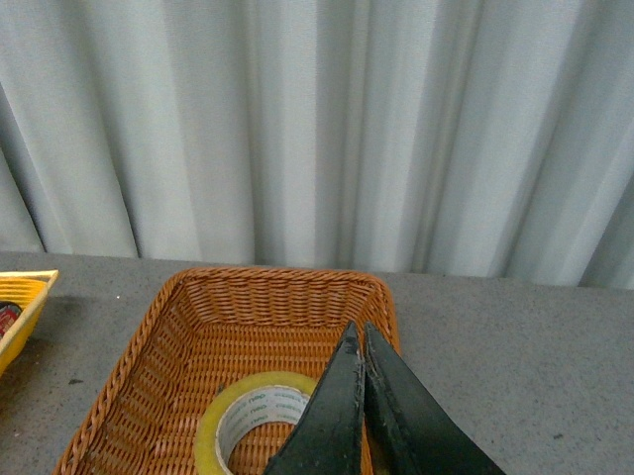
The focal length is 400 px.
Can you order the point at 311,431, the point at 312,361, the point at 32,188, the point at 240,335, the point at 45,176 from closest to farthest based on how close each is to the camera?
the point at 311,431, the point at 312,361, the point at 240,335, the point at 45,176, the point at 32,188

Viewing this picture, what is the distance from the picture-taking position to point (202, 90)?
428 mm

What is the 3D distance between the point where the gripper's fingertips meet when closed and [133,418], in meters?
0.301

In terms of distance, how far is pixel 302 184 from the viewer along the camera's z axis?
0.504 meters

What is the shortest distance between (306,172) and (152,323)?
0.814ft

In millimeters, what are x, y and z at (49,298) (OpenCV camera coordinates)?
(-347, 73, 505)

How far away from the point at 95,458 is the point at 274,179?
1.154 feet

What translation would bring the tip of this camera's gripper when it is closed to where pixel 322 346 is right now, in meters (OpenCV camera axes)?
(-0.003, 0.090, 0.325)

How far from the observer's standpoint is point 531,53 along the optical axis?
1.361ft

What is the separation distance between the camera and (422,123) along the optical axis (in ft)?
1.519

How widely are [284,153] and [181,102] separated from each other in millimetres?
131

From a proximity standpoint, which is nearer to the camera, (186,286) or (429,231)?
(186,286)

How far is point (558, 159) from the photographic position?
1.655 ft

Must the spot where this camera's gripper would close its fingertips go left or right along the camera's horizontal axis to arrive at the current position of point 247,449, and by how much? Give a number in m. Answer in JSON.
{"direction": "left", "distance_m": 0.067}

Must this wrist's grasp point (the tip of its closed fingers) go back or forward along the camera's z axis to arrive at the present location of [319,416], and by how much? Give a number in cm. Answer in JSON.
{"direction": "back", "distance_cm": 3.4}

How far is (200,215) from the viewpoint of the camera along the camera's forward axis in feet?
1.694

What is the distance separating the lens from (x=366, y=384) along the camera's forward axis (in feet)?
0.267

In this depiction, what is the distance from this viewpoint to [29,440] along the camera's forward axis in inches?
13.57

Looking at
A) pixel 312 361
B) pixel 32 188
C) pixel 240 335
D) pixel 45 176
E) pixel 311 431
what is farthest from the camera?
pixel 32 188

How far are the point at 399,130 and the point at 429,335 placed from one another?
0.815 feet

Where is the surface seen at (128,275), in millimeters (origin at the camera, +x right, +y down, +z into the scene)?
(-265, 47, 550)

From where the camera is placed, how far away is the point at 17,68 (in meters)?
0.414

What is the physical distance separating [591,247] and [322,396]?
0.585 metres

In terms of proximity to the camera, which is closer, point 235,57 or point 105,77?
point 235,57

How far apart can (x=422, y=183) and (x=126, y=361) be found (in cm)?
39.4

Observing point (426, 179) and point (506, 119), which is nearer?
point (506, 119)

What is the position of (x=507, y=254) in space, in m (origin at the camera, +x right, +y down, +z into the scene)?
(0.276, 0.018, 0.571)
